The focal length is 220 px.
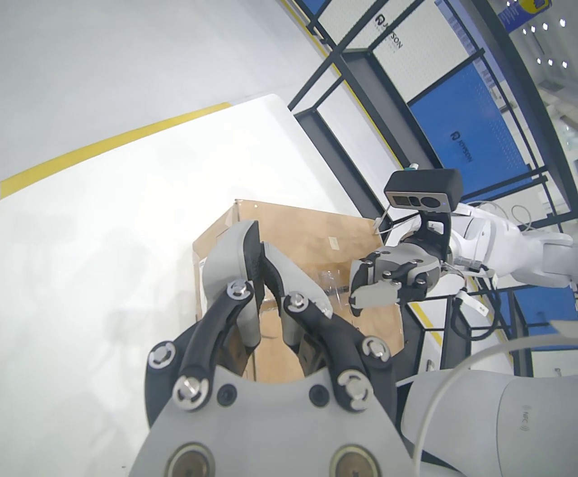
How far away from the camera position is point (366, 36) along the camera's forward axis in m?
2.18

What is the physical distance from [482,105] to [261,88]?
7.359ft

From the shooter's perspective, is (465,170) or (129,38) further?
(465,170)

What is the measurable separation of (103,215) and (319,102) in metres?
1.13

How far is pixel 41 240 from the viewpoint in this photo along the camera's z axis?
0.25 meters

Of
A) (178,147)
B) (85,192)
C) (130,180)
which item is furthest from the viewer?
(178,147)

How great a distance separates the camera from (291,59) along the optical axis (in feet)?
6.59

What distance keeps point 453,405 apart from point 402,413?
12.5 cm

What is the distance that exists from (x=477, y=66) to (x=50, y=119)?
10.714 ft

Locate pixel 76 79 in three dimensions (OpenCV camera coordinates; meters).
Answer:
(-0.926, -0.753, 0.902)

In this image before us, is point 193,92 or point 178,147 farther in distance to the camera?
point 193,92

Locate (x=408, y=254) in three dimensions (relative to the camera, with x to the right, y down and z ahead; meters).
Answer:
(0.162, 0.015, 0.260)

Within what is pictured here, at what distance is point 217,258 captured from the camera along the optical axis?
0.10 meters

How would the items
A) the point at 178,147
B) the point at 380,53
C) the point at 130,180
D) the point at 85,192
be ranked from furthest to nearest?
the point at 380,53 > the point at 178,147 > the point at 130,180 > the point at 85,192

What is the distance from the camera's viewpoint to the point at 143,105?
41.53 inches

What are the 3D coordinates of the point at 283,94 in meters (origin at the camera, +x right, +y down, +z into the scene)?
(0.065, -1.237, 1.769)

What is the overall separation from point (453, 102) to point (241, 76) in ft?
7.27

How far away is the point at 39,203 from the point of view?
259 millimetres

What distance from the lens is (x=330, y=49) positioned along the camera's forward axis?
2.52 meters

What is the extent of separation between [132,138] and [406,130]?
3.952 feet

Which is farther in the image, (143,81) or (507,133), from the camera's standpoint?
(507,133)

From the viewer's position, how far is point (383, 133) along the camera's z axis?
70.3 centimetres

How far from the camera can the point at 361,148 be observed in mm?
2247
